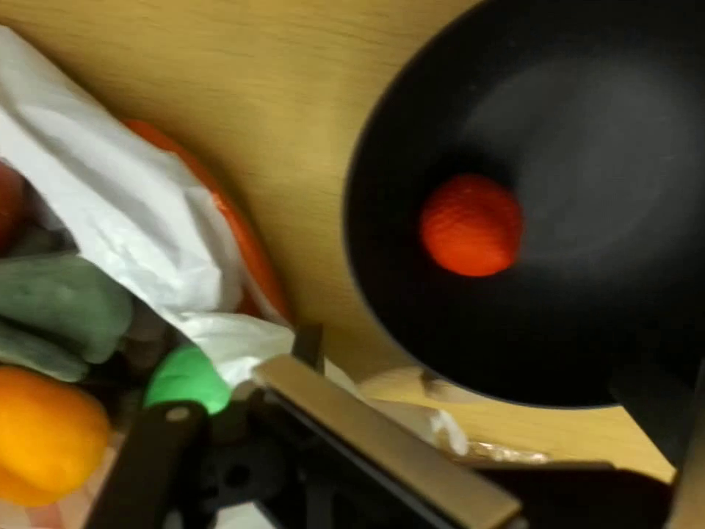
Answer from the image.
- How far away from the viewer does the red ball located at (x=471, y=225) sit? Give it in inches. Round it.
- 9in
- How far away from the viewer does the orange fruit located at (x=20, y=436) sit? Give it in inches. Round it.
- 9in
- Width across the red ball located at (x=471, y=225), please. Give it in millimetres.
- 43mm
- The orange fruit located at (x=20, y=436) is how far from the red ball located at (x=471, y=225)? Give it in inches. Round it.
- 8in
